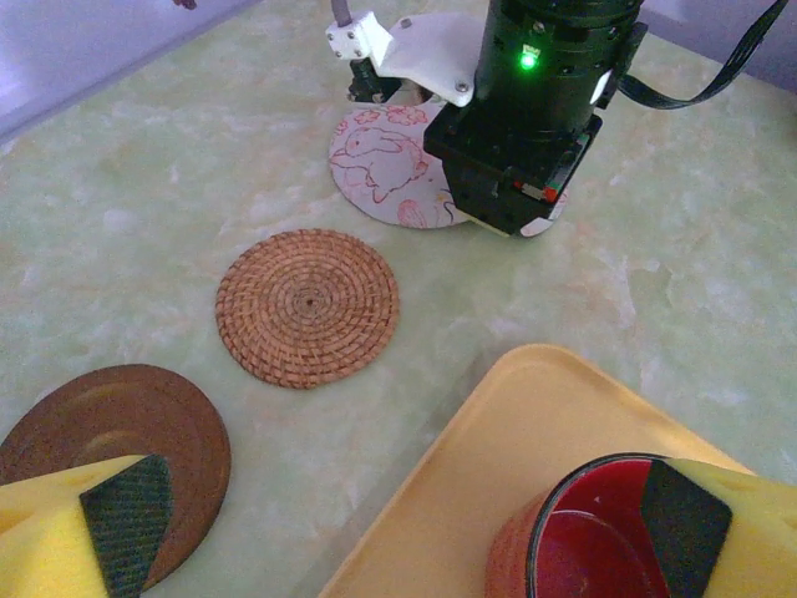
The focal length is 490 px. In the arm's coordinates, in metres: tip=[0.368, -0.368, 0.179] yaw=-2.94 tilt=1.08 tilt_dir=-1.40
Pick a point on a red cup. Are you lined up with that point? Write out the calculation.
Red cup: at (585, 536)
Spot straight below the gripper: (387, 544)
Error right in the image ≈ 0.093 m
Error up in the image ≈ 0.005 m
Image right, in the arm's axes = (cos(yaw), sin(yaw)) = (cos(-2.94), sin(-2.94)) = (-0.980, -0.200)
Image up, in the arm's axes = (-sin(yaw), cos(yaw)) = (0.200, -0.980)
Move = error right × image right + error up × image up = 0.093 × (-0.980, -0.200) + 0.005 × (0.200, -0.980) = (-0.090, -0.024) m
New position = tip + move = (0.368, -0.368) + (-0.090, -0.024) = (0.278, -0.392) m
Distance to move = √((-0.090)² + (-0.024)²) = 0.093 m
Lined up (within 0.02 m)? 0.093 ≥ 0.02, so no
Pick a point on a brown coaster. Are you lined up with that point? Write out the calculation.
Brown coaster: at (112, 430)
Spot straight below the gripper: (387, 544)
Error right in the image ≈ -0.139 m
Error up in the image ≈ 0.047 m
Image right, in the arm's axes = (cos(yaw), sin(yaw)) = (cos(-2.94), sin(-2.94)) = (-0.980, -0.200)
Image up, in the arm's axes = (-sin(yaw), cos(yaw)) = (0.200, -0.980)
Move = error right × image right + error up × image up = -0.139 × (-0.980, -0.200) + 0.047 × (0.200, -0.980) = (0.146, -0.018) m
New position = tip + move = (0.368, -0.368) + (0.146, -0.018) = (0.514, -0.386) m
Distance to move = √(0.146² + (-0.018)²) = 0.147 m
Lined up (within 0.02 m)? 0.147 ≥ 0.02, so no
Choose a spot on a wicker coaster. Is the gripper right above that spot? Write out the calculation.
Wicker coaster: at (308, 307)
Spot straight below the gripper: (387, 544)
Error right in the image ≈ -0.051 m
Error up in the image ≈ 0.125 m
Image right, in the arm's axes = (cos(yaw), sin(yaw)) = (cos(-2.94), sin(-2.94)) = (-0.980, -0.200)
Image up, in the arm's axes = (-sin(yaw), cos(yaw)) = (0.200, -0.980)
Move = error right × image right + error up × image up = -0.051 × (-0.980, -0.200) + 0.125 × (0.200, -0.980) = (0.075, -0.112) m
New position = tip + move = (0.368, -0.368) + (0.075, -0.112) = (0.443, -0.480) m
Distance to move = √(0.075² + (-0.112)²) = 0.135 m
Lined up (within 0.02 m)? 0.135 ≥ 0.02, so no
